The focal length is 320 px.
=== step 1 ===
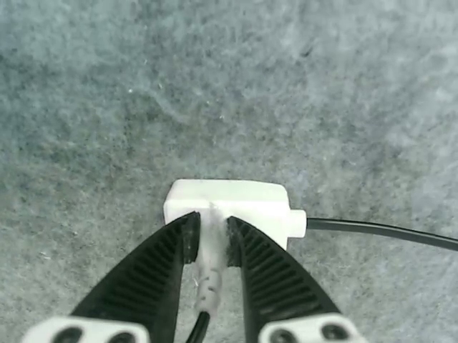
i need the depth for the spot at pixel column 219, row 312 I'd say 6.3 in.
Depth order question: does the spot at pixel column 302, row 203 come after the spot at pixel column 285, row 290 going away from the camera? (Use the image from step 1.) Yes.
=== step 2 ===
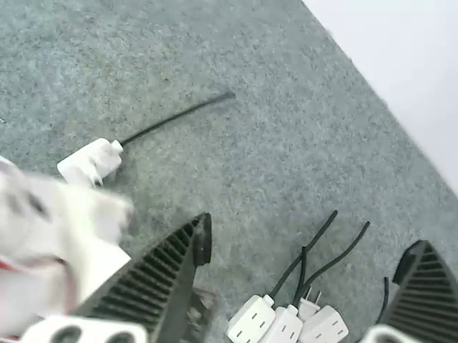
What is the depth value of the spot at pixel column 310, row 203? Somewhere near 15.0 in.
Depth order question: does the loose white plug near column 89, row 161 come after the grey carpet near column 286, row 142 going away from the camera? No.
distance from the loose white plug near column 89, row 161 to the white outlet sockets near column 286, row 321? ~9.6 in
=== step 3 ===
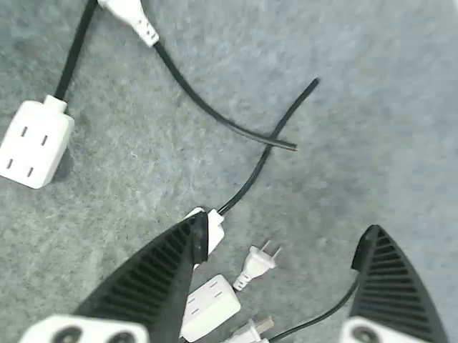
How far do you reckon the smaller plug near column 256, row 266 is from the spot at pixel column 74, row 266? That's roughly 5.5 in.
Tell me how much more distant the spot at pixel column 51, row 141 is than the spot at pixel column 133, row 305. 4.5 in more distance.
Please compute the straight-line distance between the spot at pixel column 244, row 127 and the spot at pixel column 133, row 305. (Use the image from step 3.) ~7.2 in
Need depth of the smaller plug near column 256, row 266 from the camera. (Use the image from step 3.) Somewhere near 10.6 in.
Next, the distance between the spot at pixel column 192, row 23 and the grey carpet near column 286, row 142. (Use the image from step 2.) Somewhere around 7.0 in.
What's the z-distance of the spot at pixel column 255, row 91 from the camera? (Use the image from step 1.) Estimated at 4.1 in.
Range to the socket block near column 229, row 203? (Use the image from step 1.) About 4.7 in from the camera.
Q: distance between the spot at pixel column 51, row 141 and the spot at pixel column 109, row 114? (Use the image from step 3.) Roughly 1.6 in.
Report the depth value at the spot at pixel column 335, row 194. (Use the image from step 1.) Approximately 4.8 in.
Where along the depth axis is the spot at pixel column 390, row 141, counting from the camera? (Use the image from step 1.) The depth is 4.3 in.
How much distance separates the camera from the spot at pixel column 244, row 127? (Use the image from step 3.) Somewhere near 9.9 in.
